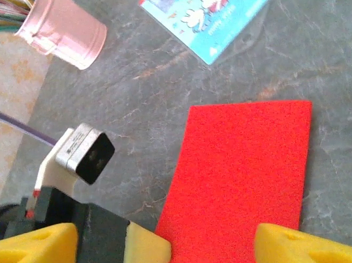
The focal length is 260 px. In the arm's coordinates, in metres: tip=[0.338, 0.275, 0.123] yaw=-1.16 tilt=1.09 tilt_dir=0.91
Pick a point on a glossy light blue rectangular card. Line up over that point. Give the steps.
Glossy light blue rectangular card: at (206, 12)
Going straight down, the gripper lands at: (274, 245)
Offset right in the image ≈ -0.027 m
Offset up in the image ≈ 0.230 m
Image right, in the arm's axes = (cos(yaw), sin(yaw)) = (cos(-1.16), sin(-1.16)) = (0.399, -0.917)
Image up, in the arm's axes = (-sin(yaw), cos(yaw)) = (0.917, 0.399)
Move = offset right · image right + offset up · image up = -0.027 · (0.399, -0.917) + 0.230 · (0.917, 0.399) = (0.200, 0.117) m
Goal = tip + move = (0.338, 0.275) + (0.200, 0.117) = (0.538, 0.392) m
Length of the move = √(0.200² + 0.117²) = 0.232 m
Lined up before the move (within 0.02 m)? 0.232 ≥ 0.02, so no
